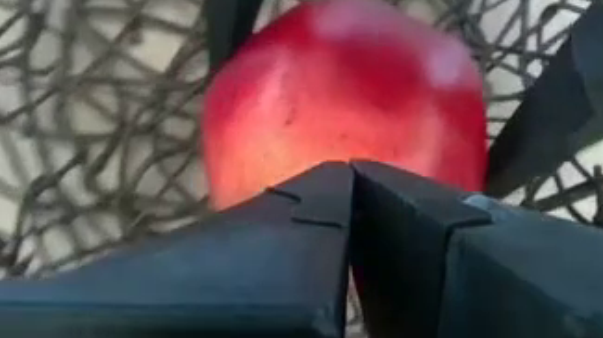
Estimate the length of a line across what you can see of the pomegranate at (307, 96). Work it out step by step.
Actual span ≈ 7.8 cm
Edges: (205, 104), (483, 84)
Span in the image = √((483 - 205)² + (104 - 84)²) = 279 px
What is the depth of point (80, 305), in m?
0.04
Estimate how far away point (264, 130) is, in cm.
15.6
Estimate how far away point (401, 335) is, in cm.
7.6
